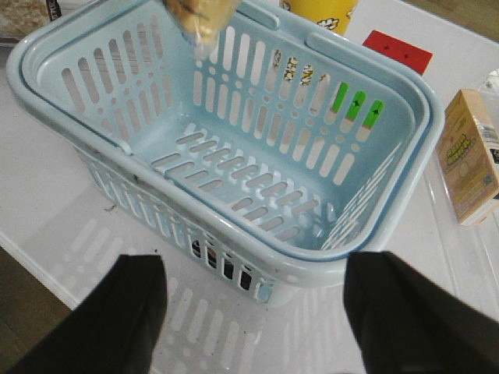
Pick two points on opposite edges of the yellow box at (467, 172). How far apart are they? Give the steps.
Physical span ≈ 17.1 cm
Endpoints: (467, 89), (467, 224)
Span in the image = 224 - 89 = 135 px
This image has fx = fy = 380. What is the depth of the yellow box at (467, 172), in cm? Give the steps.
Distance = focal length * physical span / span in the image = 380 * 17.1 / 135 = 48.1 cm
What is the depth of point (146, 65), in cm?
42.5
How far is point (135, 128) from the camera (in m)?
0.460
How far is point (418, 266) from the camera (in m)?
0.440
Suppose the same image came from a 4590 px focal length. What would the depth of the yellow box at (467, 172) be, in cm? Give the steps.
Distance = focal length * physical span / span in the image = 4590 * 17.1 / 135 = 581.4 cm
